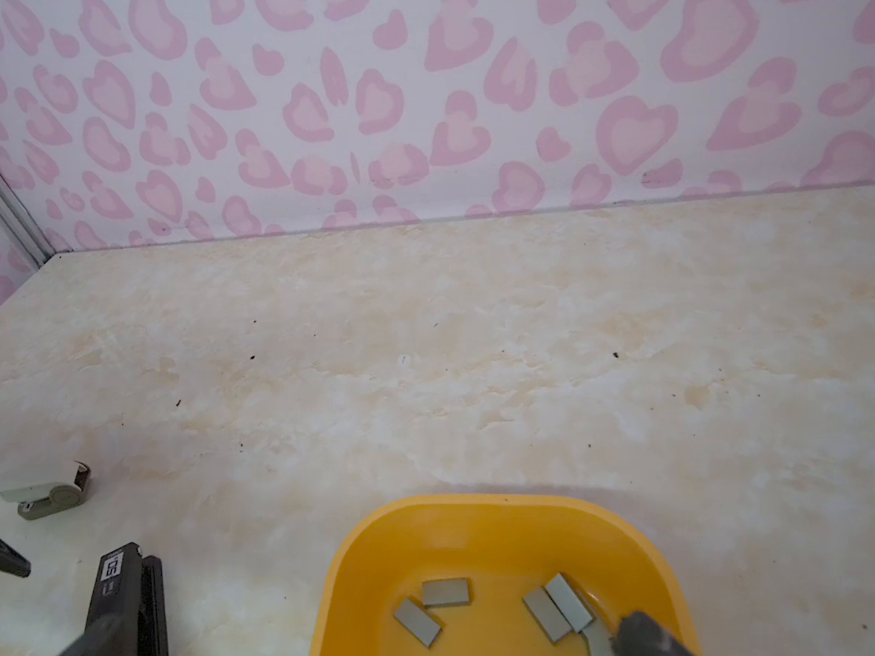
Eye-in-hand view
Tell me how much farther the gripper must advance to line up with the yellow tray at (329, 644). 9.7 cm in the pointing direction.
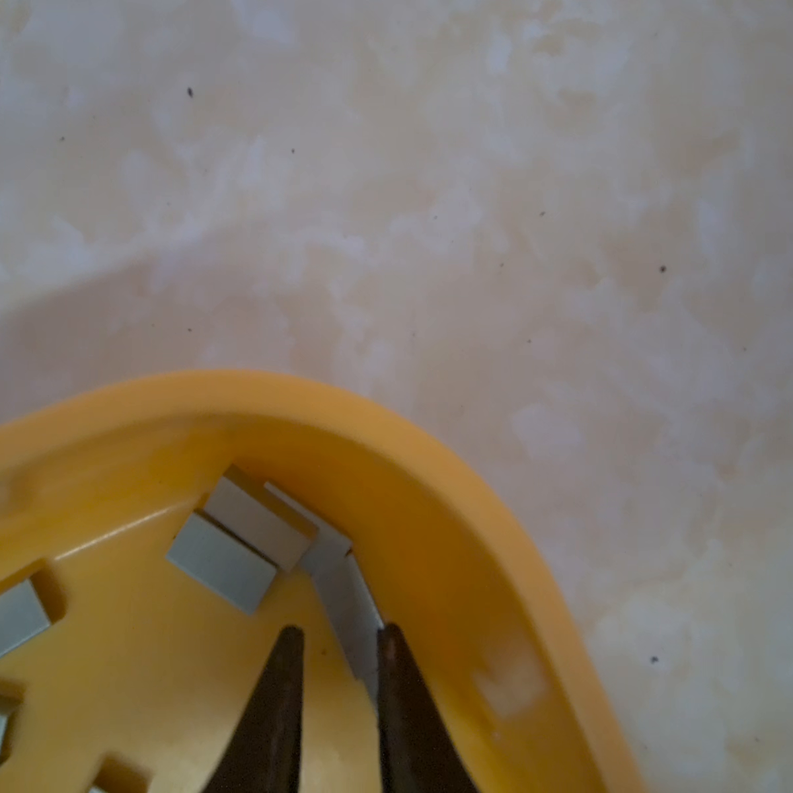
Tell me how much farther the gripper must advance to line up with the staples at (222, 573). 1.9 cm in the pointing direction.
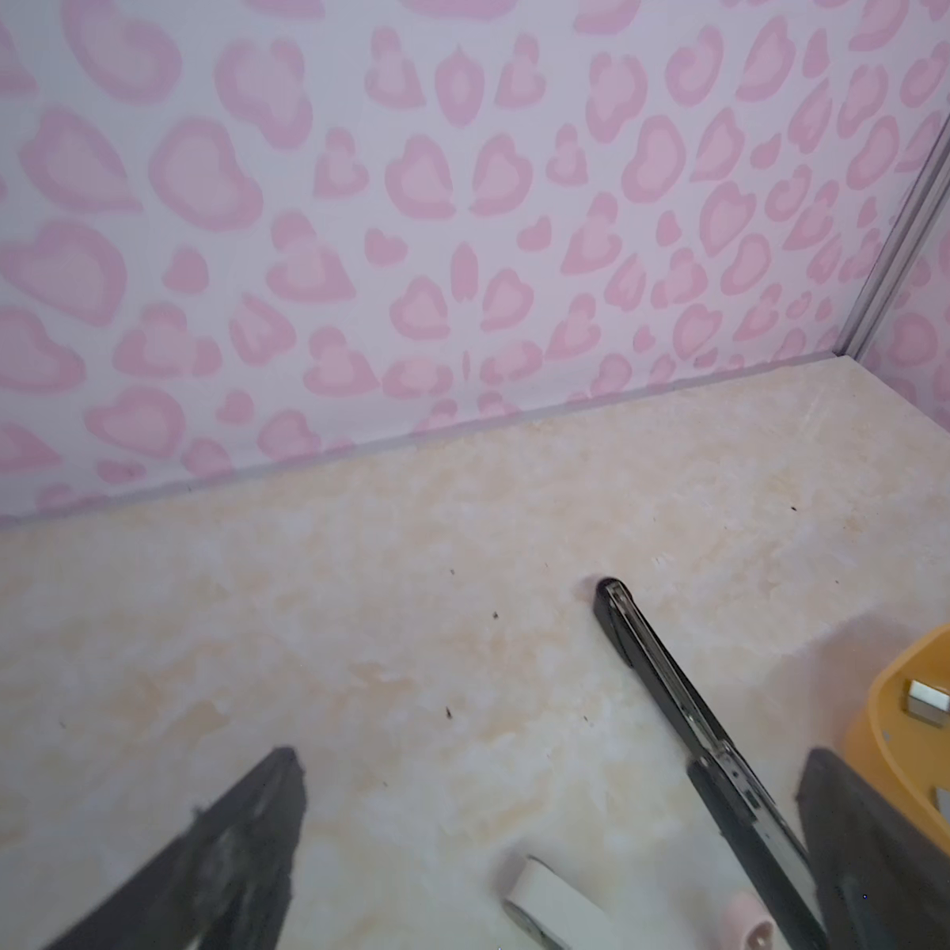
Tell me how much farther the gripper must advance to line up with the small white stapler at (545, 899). 11.5 cm in the pointing direction.
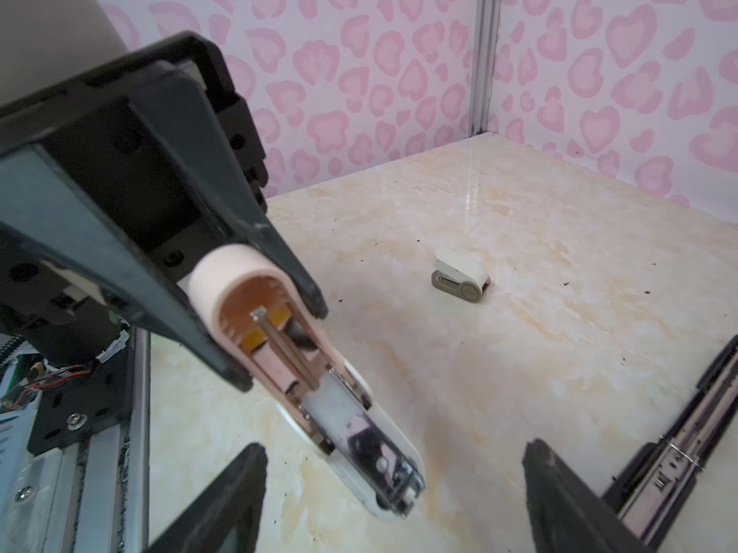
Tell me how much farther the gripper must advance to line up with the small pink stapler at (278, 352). 1.9 cm in the pointing direction.
